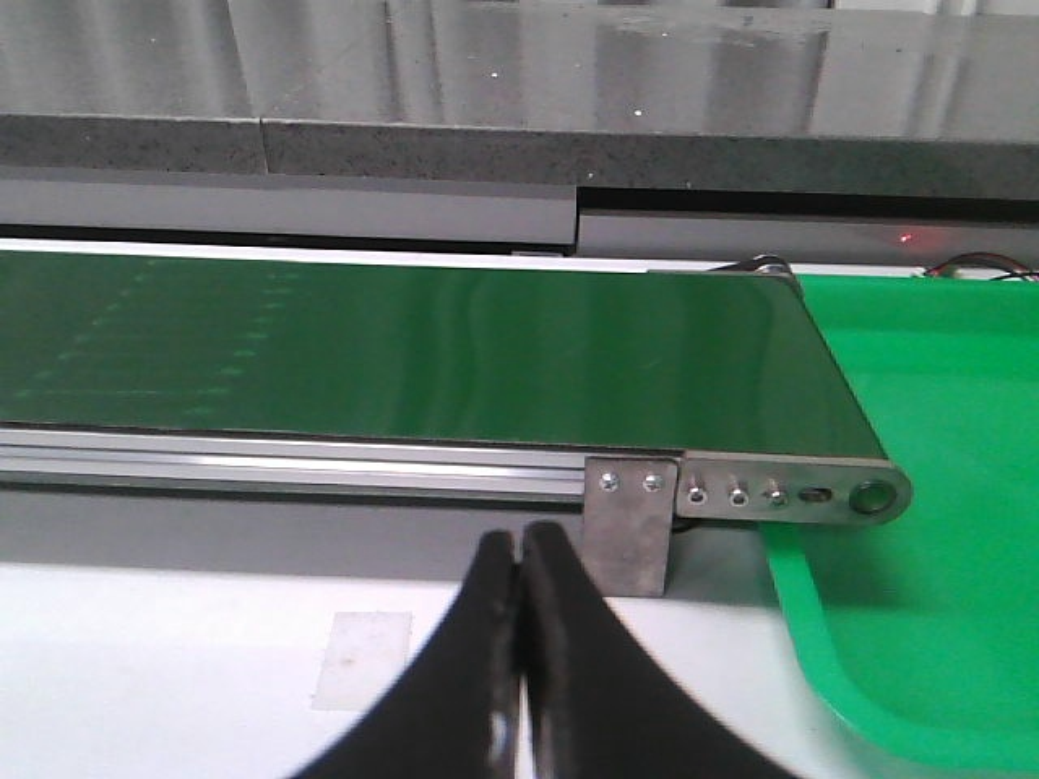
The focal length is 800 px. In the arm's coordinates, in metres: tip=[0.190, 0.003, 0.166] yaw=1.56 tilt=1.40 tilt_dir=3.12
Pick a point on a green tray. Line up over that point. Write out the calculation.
Green tray: at (911, 612)
Spot straight below the gripper: below the image
Offset right in the image ≈ 0.157 m
Offset up in the image ≈ 0.140 m
Image right, in the arm's axes = (cos(yaw), sin(yaw)) = (cos(1.56), sin(1.56)) = (0.011, 1.000)
Image up, in the arm's axes = (-sin(yaw), cos(yaw)) = (-1.000, 0.011)
Move = offset right × image right + offset up × image up = 0.157 × (0.011, 1.000) + 0.140 × (-1.000, 0.011) = (-0.138, 0.159) m
Target = tip + move = (0.190, 0.003) + (-0.138, 0.159) = (0.052, 0.162) m
Distance to move = √((-0.138)² + 0.159²) = 0.211 m
Lined up before the move (within 0.02 m)? 0.211 ≥ 0.02, so no
